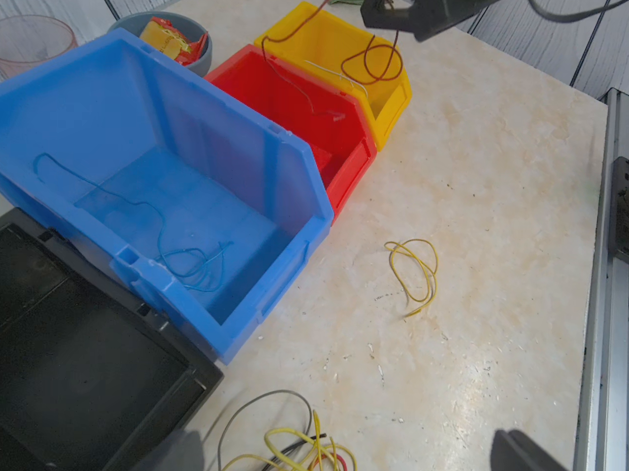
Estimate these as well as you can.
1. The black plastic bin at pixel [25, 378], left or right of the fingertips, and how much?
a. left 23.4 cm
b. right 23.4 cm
a.
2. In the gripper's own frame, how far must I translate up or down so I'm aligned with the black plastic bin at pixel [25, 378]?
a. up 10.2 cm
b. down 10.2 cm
b.
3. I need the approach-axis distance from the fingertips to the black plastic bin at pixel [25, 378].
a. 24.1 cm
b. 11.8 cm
b.
